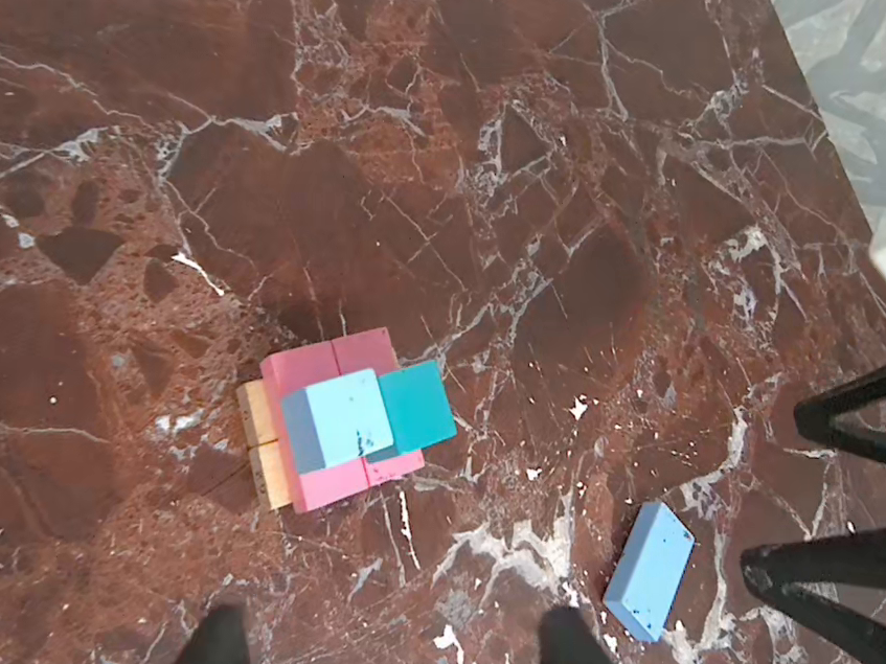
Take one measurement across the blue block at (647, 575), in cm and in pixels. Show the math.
Actual span: about 6.3 cm
Edge pixels: (628, 630), (670, 510)
Span in the image = sqrt((670 - 628)^2 + (630 - 510)^2) = 127 px
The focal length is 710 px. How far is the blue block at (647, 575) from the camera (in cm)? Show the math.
Distance = focal length * actual span / span in the image = 710 * 6.3 / 127 = 35.2 cm
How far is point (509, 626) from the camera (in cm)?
33.7
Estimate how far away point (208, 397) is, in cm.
30.2
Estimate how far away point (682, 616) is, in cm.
39.0
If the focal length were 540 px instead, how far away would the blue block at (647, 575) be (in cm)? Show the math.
Distance = focal length * actual span / span in the image = 540 * 6.3 / 127 = 26.8 cm
